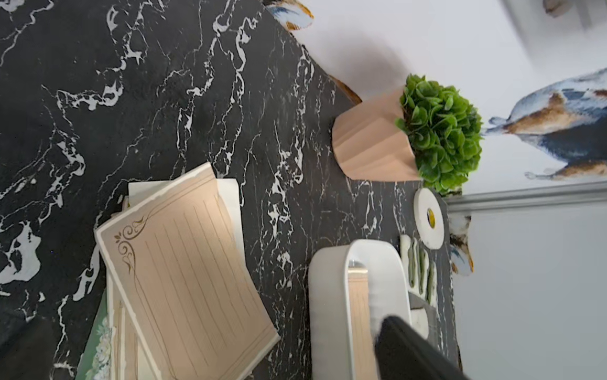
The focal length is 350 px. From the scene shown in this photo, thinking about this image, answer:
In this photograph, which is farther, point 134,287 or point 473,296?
point 473,296

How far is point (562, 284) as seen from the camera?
881mm

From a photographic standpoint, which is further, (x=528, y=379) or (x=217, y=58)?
(x=528, y=379)

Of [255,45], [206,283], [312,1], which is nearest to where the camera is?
[206,283]

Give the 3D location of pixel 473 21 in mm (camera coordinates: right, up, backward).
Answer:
(232, 227, -544)

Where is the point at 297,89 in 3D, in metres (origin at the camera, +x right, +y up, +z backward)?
(-0.011, 0.145, -0.539)

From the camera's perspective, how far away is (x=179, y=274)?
0.31 meters

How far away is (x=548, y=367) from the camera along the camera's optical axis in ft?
2.78

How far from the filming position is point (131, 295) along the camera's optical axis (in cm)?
28.0

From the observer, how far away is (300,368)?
46.8 cm

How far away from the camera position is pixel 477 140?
0.52m

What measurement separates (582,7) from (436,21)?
0.16m

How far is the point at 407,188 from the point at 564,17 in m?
0.37

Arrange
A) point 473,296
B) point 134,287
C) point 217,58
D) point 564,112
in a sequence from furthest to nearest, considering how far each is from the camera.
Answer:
point 473,296
point 564,112
point 217,58
point 134,287

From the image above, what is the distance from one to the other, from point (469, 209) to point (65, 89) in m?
0.98

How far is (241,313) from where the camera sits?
1.186 feet

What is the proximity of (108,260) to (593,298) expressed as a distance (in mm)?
905

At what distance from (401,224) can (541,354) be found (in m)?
0.36

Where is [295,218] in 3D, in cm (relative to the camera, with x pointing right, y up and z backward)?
(-1.6, -3.4, -49.4)

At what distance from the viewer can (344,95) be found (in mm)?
653

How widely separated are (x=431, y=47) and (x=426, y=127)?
0.556ft

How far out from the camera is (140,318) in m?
0.29
